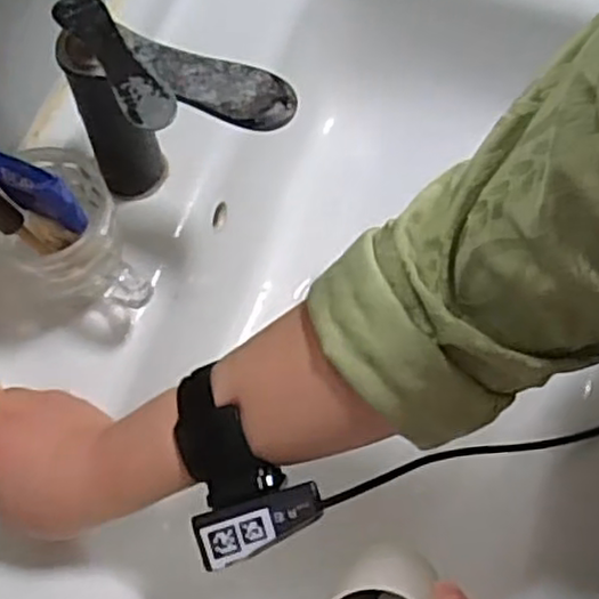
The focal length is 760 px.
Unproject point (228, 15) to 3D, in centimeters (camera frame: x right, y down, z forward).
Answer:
(-6.4, -25.9, 68.5)

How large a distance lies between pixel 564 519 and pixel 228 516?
0.697 feet

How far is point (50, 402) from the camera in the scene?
47.1 cm

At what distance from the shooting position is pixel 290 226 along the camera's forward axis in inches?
29.33

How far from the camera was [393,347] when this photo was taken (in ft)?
1.18

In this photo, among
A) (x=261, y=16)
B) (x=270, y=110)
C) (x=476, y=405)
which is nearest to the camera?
(x=476, y=405)

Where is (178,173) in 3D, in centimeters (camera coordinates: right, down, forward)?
(-11.0, -11.5, 69.5)

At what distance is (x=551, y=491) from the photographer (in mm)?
483

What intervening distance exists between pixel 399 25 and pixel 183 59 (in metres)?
0.30

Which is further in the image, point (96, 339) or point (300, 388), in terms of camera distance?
point (96, 339)

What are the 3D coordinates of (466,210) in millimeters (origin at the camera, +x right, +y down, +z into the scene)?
(76, -41, 345)

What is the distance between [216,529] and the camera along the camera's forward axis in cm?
40.9

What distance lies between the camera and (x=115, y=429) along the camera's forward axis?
16.95 inches

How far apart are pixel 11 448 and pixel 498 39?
536mm

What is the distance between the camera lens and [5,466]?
0.43 m

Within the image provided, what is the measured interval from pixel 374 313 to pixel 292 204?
1.294ft

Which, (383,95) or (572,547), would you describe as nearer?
(572,547)

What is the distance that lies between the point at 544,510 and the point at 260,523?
18.7cm

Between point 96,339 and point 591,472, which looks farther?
point 96,339

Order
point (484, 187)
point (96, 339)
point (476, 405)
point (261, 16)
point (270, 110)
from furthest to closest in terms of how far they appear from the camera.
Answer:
point (261, 16)
point (96, 339)
point (270, 110)
point (476, 405)
point (484, 187)

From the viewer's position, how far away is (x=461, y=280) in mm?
350

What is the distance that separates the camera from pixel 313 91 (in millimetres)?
698

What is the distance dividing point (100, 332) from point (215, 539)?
18.9 cm
